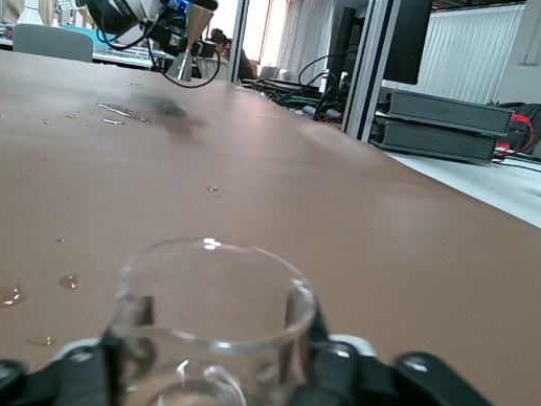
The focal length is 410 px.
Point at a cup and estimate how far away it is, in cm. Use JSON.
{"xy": [213, 318], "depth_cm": 17.7}
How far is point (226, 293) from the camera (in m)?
0.20
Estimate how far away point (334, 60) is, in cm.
126.1
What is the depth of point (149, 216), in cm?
28.8
